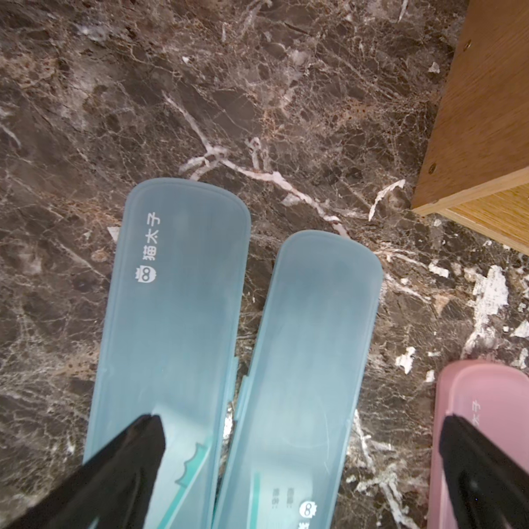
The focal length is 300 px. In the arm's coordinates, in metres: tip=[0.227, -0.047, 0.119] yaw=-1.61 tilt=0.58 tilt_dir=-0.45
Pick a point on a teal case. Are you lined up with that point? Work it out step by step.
Teal case: pixel (167, 362)
Spot straight below the gripper: (262, 358)
Gap right in the picture ≈ -0.055 m
Gap up in the picture ≈ 0.001 m
Picture right, in the arm's axes = (cos(yaw), sin(yaw)) = (cos(-1.61), sin(-1.61)) = (-0.039, -0.999)
Picture up, in the arm's axes = (-sin(yaw), cos(yaw)) = (0.999, -0.039)
Move = gap right × picture right + gap up × picture up = -0.055 × (-0.039, -0.999) + 0.001 × (0.999, -0.039) = (0.003, 0.055) m
Goal = tip + move = (0.227, -0.047) + (0.003, 0.055) = (0.230, 0.008) m
Length of the move = √(0.003² + 0.055²) = 0.055 m
Lined up (within 0.02 m)? 0.055 ≥ 0.02, so no
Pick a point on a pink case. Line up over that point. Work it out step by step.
Pink case: pixel (484, 392)
Spot straight below the gripper: (262, 358)
Gap right in the picture ≈ 0.160 m
Gap up in the picture ≈ -0.031 m
Picture right, in the arm's axes = (cos(yaw), sin(yaw)) = (cos(-1.61), sin(-1.61)) = (-0.039, -0.999)
Picture up, in the arm's axes = (-sin(yaw), cos(yaw)) = (0.999, -0.039)
Move = gap right × picture right + gap up × picture up = 0.160 × (-0.039, -0.999) + (-0.031) × (0.999, -0.039) = (-0.037, -0.159) m
Goal = tip + move = (0.227, -0.047) + (-0.037, -0.159) = (0.190, -0.206) m
Length of the move = √((-0.037)² + (-0.159)²) = 0.163 m
Lined up before moving (within 0.02 m)? 0.163 ≥ 0.02, so no
